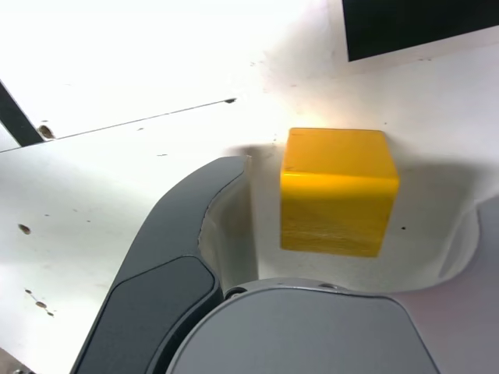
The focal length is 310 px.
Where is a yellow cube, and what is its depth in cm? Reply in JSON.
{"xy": [337, 192], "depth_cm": 11.0}
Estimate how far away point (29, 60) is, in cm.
14.7
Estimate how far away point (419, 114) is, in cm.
12.6
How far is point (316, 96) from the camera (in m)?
0.130
